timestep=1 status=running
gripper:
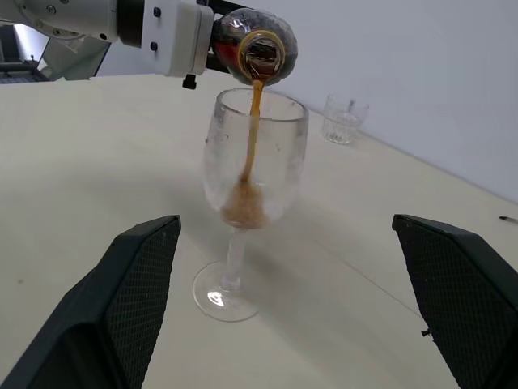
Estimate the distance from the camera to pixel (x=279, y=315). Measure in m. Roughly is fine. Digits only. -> 0.29
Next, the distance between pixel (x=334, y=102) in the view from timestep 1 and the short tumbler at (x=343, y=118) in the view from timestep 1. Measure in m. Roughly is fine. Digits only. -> 0.05
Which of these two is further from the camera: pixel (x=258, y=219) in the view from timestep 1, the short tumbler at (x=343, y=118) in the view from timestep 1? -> short tumbler at (x=343, y=118) in the view from timestep 1
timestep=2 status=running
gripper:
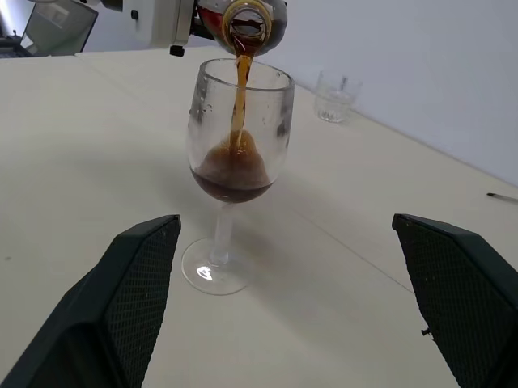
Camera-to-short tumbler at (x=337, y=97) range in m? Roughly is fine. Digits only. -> 0.64
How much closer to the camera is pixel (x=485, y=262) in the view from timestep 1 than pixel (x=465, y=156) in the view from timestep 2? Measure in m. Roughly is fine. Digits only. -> 0.57
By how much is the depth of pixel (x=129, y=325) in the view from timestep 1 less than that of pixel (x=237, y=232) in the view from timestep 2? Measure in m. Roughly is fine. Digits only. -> 0.28
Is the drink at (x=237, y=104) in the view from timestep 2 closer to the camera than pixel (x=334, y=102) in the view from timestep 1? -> yes
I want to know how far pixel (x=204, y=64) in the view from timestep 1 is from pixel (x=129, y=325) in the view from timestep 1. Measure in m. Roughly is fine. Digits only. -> 0.20
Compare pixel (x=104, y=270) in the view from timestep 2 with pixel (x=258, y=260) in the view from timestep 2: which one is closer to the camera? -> pixel (x=104, y=270) in the view from timestep 2
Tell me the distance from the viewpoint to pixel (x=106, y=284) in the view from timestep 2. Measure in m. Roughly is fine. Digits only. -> 0.06
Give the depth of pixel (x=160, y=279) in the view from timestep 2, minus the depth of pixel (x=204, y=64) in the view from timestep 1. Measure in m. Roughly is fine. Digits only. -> -0.14
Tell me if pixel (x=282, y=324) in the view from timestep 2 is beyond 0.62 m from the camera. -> no
